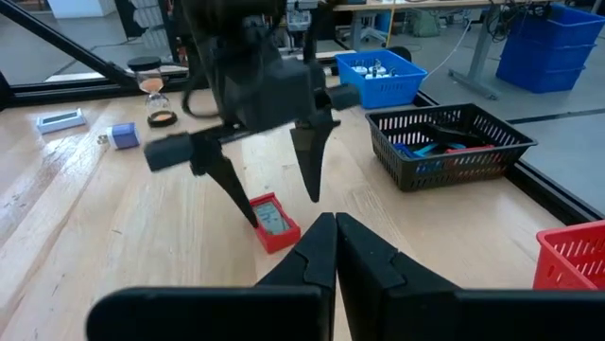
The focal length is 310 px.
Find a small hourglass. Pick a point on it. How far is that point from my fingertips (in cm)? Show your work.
Where the fingertips would meet: pixel (333, 223), depth ≈ 10.9 cm
Small hourglass: pixel (144, 65), depth ≈ 43.5 cm
Forward = object depth − fingertip depth = 43.5 − 10.9 = 32.6 cm
Right of the fingertips ≈ -23.9 cm
Down from the fingertips ≈ -16.9 cm
Straight-line distance = √(forward² + right² + down²) = √(32.6² + (-23.9)² + (-16.9)²) = 43.8 cm
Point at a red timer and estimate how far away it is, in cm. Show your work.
Position in the image: (278, 230)
Opposite edges: (255, 230), (286, 215)
Size in the image = √((286 − 255)² + (230 − 215)²) = 34 px
Physical size ≈ 3.4 cm
Depth = focal length × physical size ÷ size in the image = 310 × 3.4 ÷ 34 = 31.0 cm
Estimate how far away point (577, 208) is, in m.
0.290
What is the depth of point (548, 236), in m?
0.214
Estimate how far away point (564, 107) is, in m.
2.368
